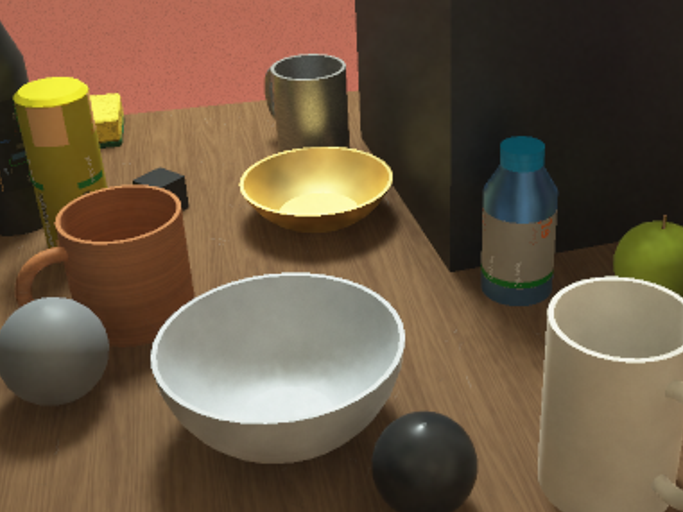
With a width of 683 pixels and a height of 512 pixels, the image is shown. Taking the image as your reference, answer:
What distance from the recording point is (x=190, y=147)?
37.59 inches

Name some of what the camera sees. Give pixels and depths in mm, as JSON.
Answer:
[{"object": "bottle", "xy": [518, 226], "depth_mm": 663}, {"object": "mug", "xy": [622, 403], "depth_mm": 473}, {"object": "bowl", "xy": [316, 187], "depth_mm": 855}]

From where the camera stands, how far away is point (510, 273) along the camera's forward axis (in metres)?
0.683

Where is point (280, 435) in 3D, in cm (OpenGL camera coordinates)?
(-3.1, -9.3, -51.8)

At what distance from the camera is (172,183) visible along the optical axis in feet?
2.708

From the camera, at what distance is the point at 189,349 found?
2.005 ft

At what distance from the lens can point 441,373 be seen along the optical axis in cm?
63.6

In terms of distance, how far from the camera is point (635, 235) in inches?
26.34

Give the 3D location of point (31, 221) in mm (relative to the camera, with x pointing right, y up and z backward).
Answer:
(-252, 29, -821)

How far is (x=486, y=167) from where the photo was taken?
2.300 ft

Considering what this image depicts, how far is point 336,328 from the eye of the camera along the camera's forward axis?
0.634 m
